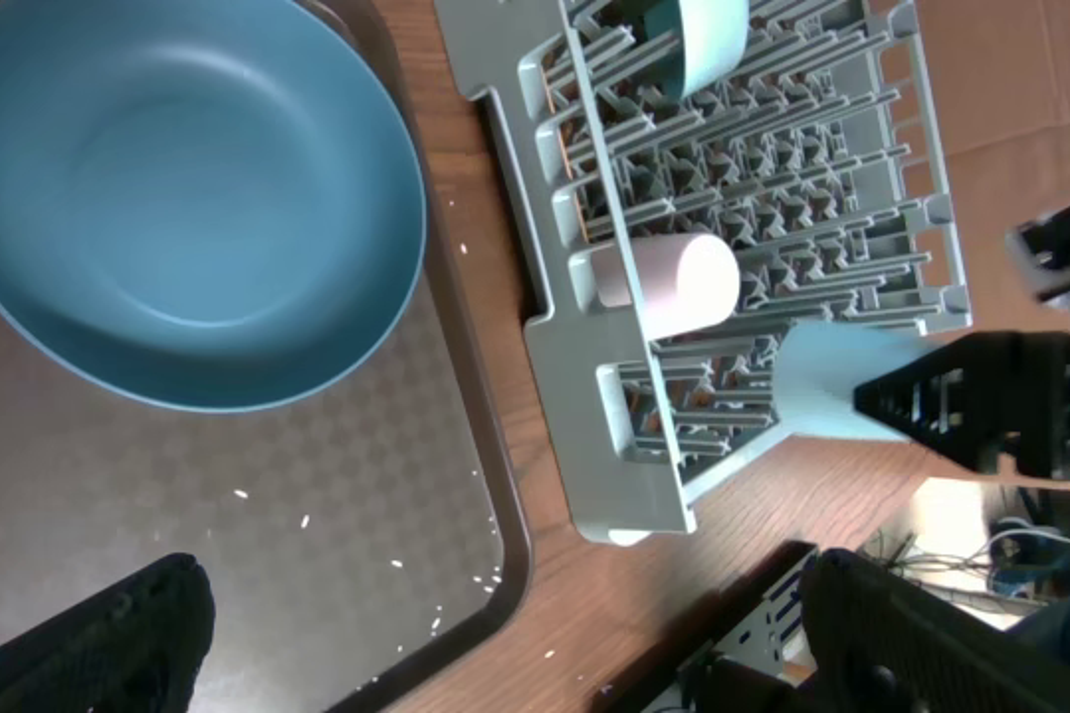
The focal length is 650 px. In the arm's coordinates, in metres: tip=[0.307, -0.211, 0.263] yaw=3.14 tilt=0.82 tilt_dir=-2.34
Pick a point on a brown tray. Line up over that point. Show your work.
Brown tray: pixel (42, 484)
Going straight down, the gripper lands at: (166, 468)
Offset right in the picture: about -0.049 m
Offset up in the picture: about -0.005 m
Picture right, in the arm's axes = (cos(yaw), sin(yaw)) = (cos(3.14), sin(3.14)) = (-1.000, 0.002)
Picture up, in the arm's axes = (-sin(yaw), cos(yaw)) = (-0.002, -1.000)
Move = offset right * picture right + offset up * picture up = -0.049 * (-1.000, 0.002) + (-0.005) * (-0.002, -1.000) = (0.049, 0.005) m
Target = tip + move = (0.307, -0.211) + (0.049, 0.005) = (0.356, -0.206) m
Length of the move = sqrt(0.049^2 + 0.005^2) = 0.049 m
Lined up before moving (within 0.02 m)? 0.049 >= 0.02, so no
